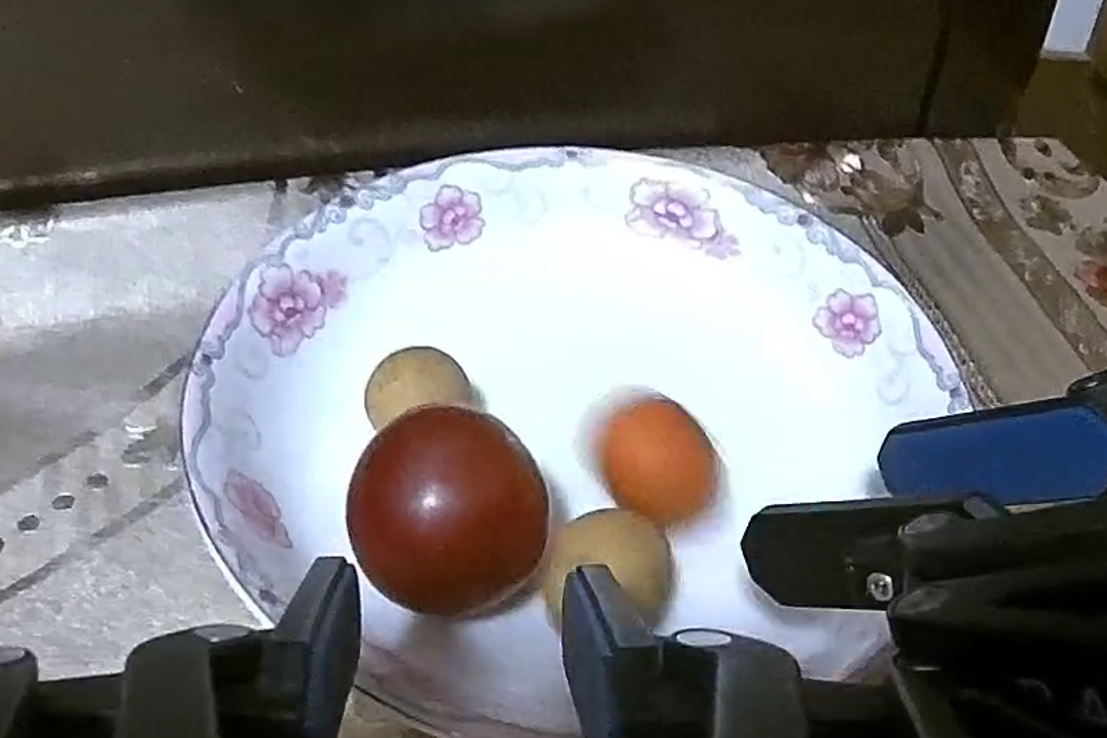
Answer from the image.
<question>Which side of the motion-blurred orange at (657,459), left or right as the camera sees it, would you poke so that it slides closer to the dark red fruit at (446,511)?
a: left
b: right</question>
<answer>b: right</answer>
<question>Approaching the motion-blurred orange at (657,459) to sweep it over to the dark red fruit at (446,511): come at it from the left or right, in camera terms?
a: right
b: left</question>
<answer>a: right</answer>
